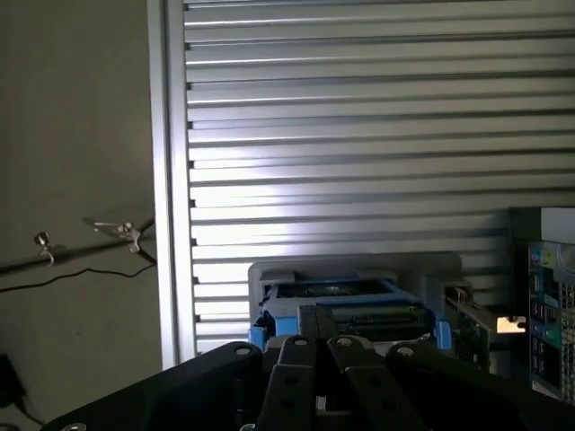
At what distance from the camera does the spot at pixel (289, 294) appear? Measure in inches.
11.2

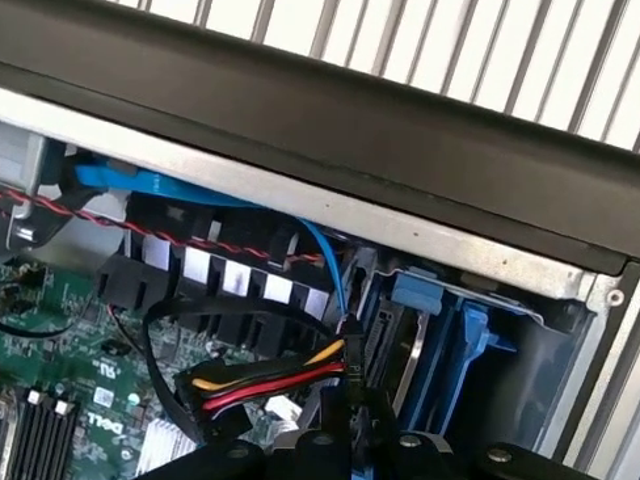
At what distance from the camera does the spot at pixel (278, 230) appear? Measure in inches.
8.9

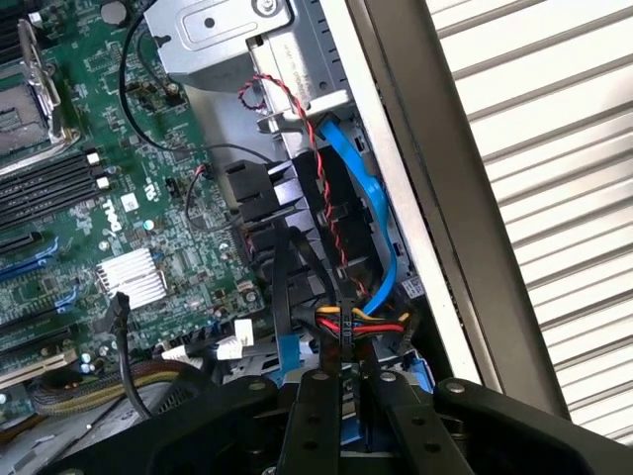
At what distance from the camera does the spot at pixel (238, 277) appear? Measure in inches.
12.8

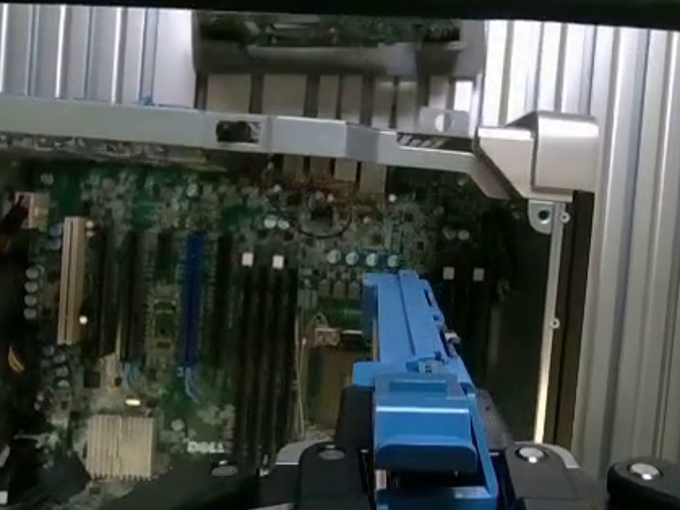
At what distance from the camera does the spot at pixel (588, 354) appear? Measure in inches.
18.4

